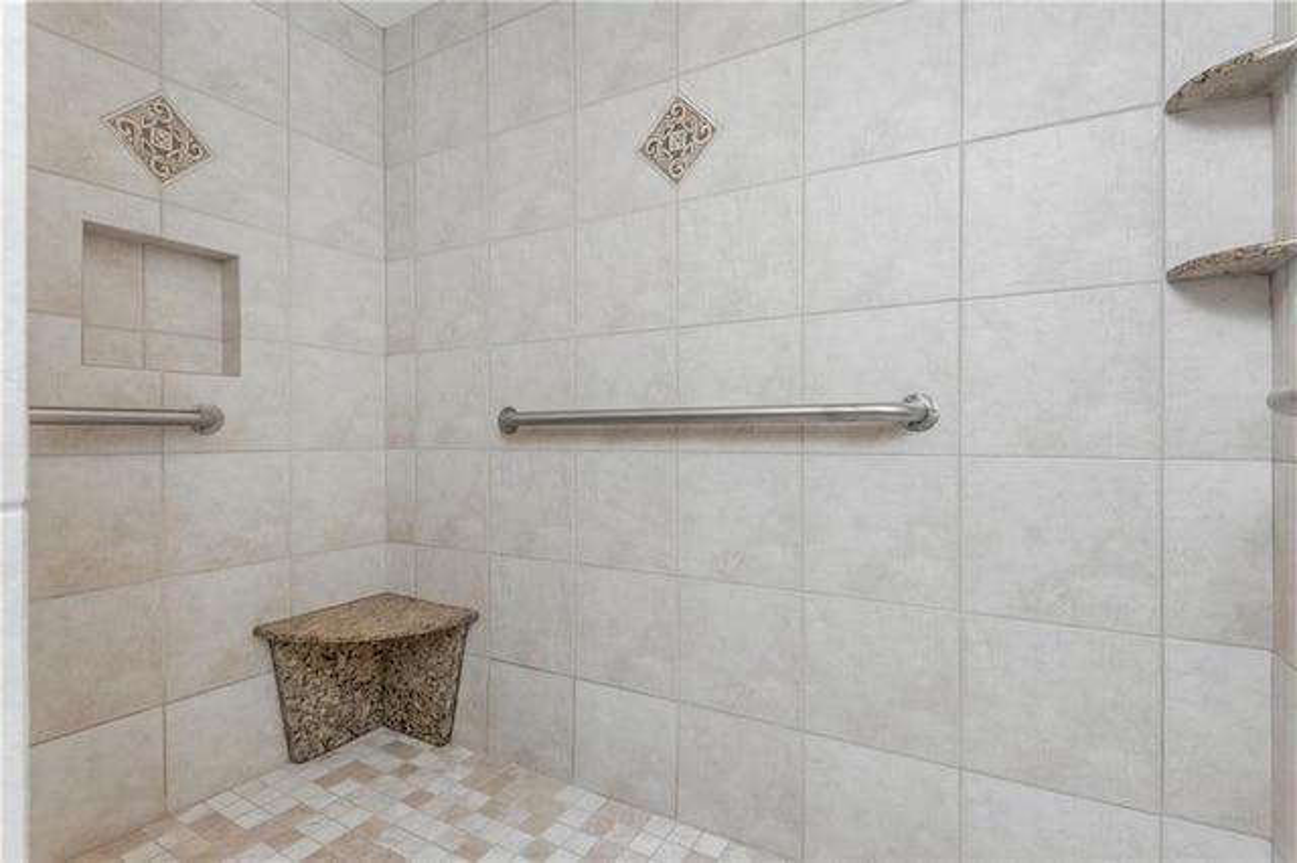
Do you know how wide the beige wall tile near (1064, 541) is?
0.34 m.
Give me the width of the recessed wall niche, please.
0.37 m.
Please estimate the real-world length of the granite bench top, taking its longest visible dimension.
0.53 m.
